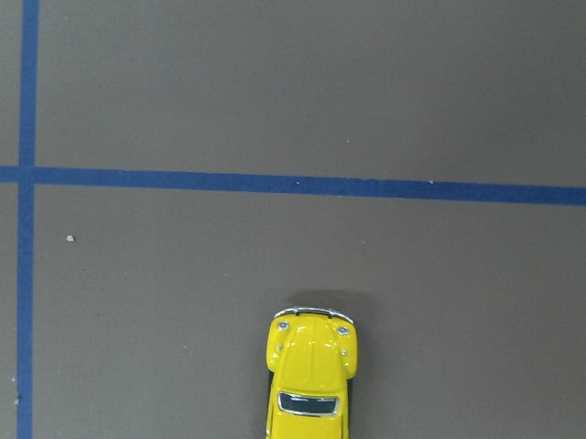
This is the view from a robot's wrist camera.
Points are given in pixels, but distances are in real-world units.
- Judging from the image, how far is point (489, 187) from point (563, 246)? Reply in plain English.
- The distance separating point (489, 187) and point (563, 246) is roughly 5.2 cm.
- What's the distance to point (570, 39) from the camera position? Reply in plain English.
- Seen from the camera, point (570, 39) lies at a depth of 22.6 cm.
- How far from the camera would you say point (247, 341) is? Reply in plain English.
- Along the camera's viewing axis, point (247, 341) is 24.8 cm out.
- Quick one: depth of point (121, 212)? Reply in plain English.
- Relative to the camera, point (121, 212) sits at a depth of 24.9 cm.
